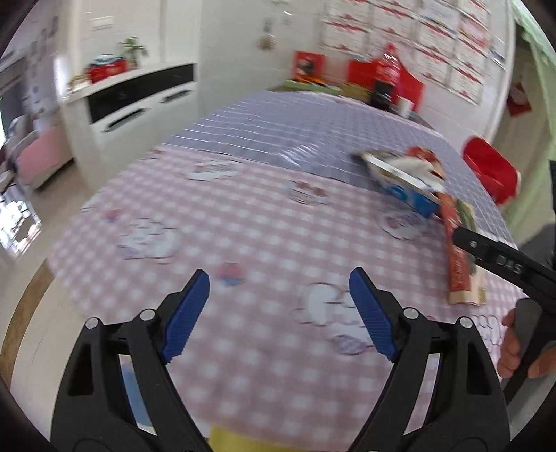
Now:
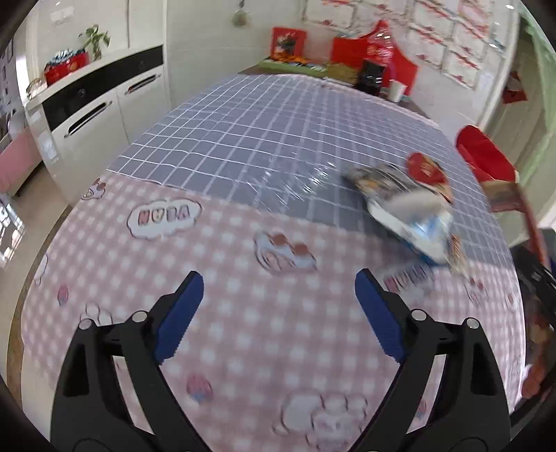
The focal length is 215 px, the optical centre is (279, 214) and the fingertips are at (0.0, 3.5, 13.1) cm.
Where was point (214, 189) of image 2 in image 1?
[253, 156]
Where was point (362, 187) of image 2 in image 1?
[366, 157]
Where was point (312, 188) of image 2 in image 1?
[329, 161]
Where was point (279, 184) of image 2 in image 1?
[302, 157]
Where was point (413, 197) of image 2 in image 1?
[404, 160]
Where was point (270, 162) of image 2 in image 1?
[294, 145]
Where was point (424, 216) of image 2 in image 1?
[413, 172]
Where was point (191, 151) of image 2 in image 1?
[232, 135]
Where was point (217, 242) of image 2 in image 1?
[256, 184]
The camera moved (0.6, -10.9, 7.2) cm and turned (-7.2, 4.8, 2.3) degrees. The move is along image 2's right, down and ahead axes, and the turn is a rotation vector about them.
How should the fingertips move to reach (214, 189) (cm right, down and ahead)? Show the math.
Same point in image 1: (253, 156)
Lens distortion: small
With the camera's turn undone = (253, 156) rotated by (7.2, -4.8, -2.3) degrees = (230, 126)
Shift in y = 126 - 189 = -63 px
Pixels from centre = 126 - 214 = -88 px
Depth = (focal length * move down - pixels from centre * move ahead) / shift = (215 * (-10.9) - (-88) * 7.2) / (-63) = (-2343.5 - (-633.6)) / (-63) = -1709.9 / (-63) = 27.1 cm
Right of the camera ~ -8.5 cm
Down from the camera ~ -3.4 cm
From the fingertips = (right, down, depth) - fingertips = (-8.5, -3.4, 27.1) - (0.0, 3.5, 13.1) = (-8.5, -6.9, 14.0) cm
Is that point where the fingertips would close? no
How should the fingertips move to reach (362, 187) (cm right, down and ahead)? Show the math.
Same point in image 1: (366, 157)
Lens distortion: too large to triangulate
Estimated depth ~ 25.1 cm
Right of the camera ~ 10.3 cm
Down from the camera ~ -3.3 cm
From the fingertips = (right, down, depth) - fingertips = (10.3, -3.3, 25.1) - (0.0, 3.5, 13.1) = (10.3, -6.8, 12.0) cm
Is that point where the fingertips would close? no
